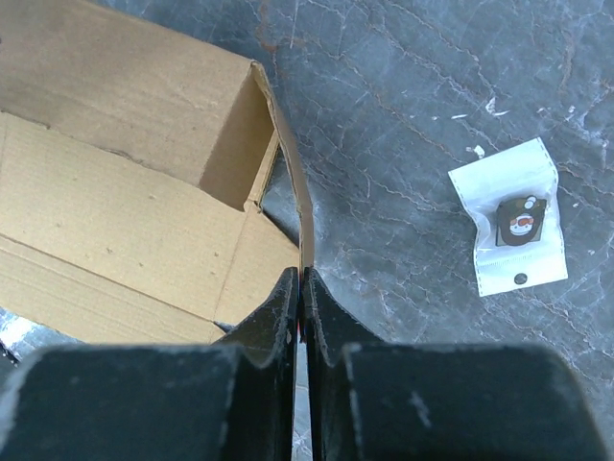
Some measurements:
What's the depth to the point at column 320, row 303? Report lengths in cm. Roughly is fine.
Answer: I'd say 11 centimetres.
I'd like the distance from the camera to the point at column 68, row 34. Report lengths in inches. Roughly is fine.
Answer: Around 5 inches.
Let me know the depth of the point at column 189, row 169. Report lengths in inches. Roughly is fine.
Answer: Its depth is about 5 inches.
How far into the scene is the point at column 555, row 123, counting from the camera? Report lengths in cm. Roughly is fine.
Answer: Close to 20 centimetres.
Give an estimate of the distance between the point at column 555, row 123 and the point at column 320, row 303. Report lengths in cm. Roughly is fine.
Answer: It's about 18 centimetres.
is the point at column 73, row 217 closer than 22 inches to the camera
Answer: Yes.
